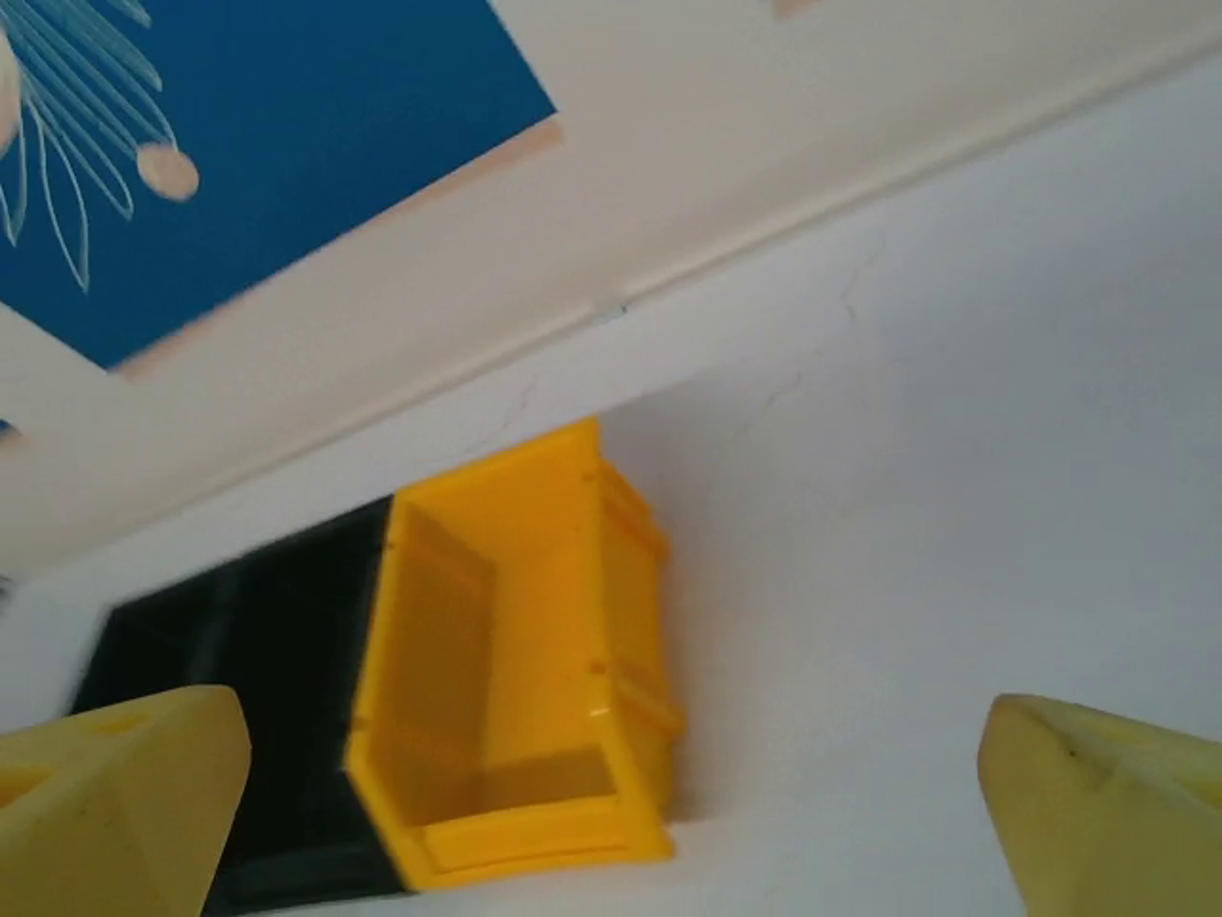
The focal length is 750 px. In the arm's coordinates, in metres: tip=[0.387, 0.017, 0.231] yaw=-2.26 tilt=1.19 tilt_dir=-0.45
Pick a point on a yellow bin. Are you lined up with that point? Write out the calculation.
Yellow bin: at (516, 725)
Going straight down, the gripper lands at: (954, 914)
Error right in the image: about -0.181 m
Error up in the image: about 0.087 m
Image right, in the arm's axes = (cos(yaw), sin(yaw)) = (cos(-2.26), sin(-2.26)) = (-0.636, -0.772)
Image up, in the arm's axes = (-sin(yaw), cos(yaw)) = (0.772, -0.636)
Move = error right * image right + error up * image up = -0.181 * (-0.636, -0.772) + 0.087 * (0.772, -0.636) = (0.182, 0.084) m
New position = tip + move = (0.387, 0.017) + (0.182, 0.084) = (0.569, 0.101) m
Length of the move = sqrt(0.182^2 + 0.084^2) = 0.200 m
Lined up (within 0.02 m)? 0.200 >= 0.02, so no
